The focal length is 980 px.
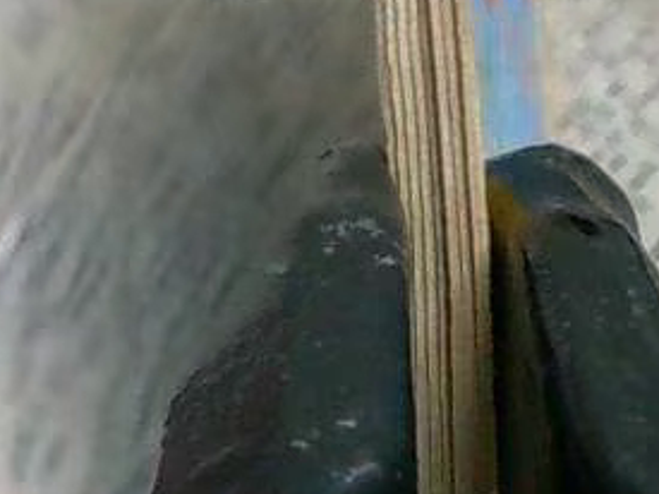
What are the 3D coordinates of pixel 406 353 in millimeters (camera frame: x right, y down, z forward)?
(5, 7, 66)

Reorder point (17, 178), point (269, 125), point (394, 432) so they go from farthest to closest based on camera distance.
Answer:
point (269, 125), point (17, 178), point (394, 432)

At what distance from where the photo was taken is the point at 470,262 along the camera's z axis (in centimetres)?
7.4

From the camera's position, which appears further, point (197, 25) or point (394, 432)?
point (197, 25)

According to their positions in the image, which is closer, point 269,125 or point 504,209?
point 504,209

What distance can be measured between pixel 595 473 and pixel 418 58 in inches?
1.28

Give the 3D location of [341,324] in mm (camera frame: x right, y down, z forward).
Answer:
(1, 5, 66)

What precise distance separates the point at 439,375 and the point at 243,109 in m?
0.14

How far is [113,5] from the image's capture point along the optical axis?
203 mm

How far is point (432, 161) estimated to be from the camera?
0.245 ft

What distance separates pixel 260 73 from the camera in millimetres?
217

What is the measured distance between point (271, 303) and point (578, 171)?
0.03 metres

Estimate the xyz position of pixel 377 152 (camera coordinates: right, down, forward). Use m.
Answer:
(0.004, -0.008, 0.084)

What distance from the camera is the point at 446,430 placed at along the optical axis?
0.242 feet

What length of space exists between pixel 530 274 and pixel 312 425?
20mm

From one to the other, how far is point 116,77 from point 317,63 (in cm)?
5.6

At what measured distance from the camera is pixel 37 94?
0.18 meters

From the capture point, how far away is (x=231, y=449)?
62 millimetres

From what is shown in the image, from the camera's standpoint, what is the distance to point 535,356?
6.7 cm

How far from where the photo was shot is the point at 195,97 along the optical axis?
20.1cm

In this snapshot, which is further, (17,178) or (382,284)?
(17,178)

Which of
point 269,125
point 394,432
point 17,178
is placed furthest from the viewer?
point 269,125
